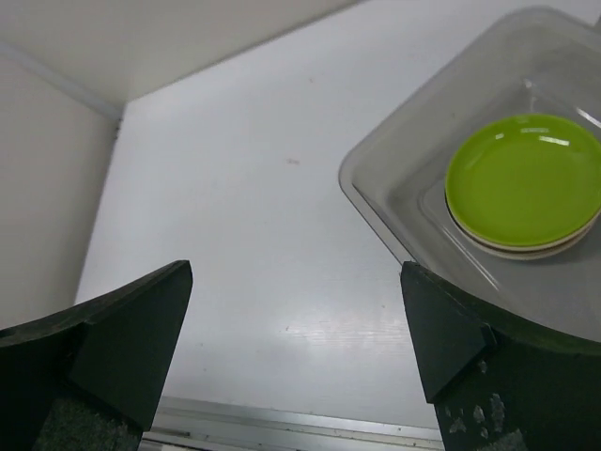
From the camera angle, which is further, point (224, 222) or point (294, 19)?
point (294, 19)

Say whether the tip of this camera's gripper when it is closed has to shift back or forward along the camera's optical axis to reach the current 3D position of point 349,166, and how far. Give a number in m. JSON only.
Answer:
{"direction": "forward", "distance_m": 0.323}

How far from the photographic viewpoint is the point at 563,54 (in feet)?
1.442

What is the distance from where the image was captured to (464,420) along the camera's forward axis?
89 mm

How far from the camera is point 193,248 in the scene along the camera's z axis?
0.679 metres

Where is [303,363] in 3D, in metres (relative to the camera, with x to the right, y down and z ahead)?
(-0.007, 0.192, 0.504)

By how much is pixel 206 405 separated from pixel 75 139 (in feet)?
2.442

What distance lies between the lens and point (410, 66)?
58.0cm

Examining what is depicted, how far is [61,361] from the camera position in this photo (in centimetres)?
7.3

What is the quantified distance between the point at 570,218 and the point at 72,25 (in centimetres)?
93.8

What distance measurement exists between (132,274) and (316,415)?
47.3 cm

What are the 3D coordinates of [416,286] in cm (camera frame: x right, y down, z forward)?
(3.8, 2.2, 12.9)

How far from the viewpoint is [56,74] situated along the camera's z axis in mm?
886

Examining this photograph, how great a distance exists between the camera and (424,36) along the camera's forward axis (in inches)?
23.04

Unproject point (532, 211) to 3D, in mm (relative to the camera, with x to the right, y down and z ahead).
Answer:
(235, -12, 384)

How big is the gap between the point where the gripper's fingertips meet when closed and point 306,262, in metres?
0.407

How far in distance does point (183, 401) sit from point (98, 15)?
2.454 ft

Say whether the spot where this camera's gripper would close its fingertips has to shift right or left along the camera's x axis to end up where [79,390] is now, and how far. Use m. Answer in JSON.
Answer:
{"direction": "left", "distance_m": 0.044}

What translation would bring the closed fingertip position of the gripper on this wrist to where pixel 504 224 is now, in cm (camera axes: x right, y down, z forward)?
(21.7, -1.8, 24.5)

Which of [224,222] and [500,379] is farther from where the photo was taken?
[224,222]

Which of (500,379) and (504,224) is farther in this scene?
(504,224)

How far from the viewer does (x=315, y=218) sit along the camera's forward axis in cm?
57.1

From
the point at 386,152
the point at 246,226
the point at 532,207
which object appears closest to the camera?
the point at 532,207

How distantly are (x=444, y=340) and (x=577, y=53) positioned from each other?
0.470 meters

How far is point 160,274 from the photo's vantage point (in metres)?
0.124

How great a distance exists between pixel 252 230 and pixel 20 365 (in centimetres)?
56.5

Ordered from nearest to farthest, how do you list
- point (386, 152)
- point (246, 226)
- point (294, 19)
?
point (386, 152), point (246, 226), point (294, 19)
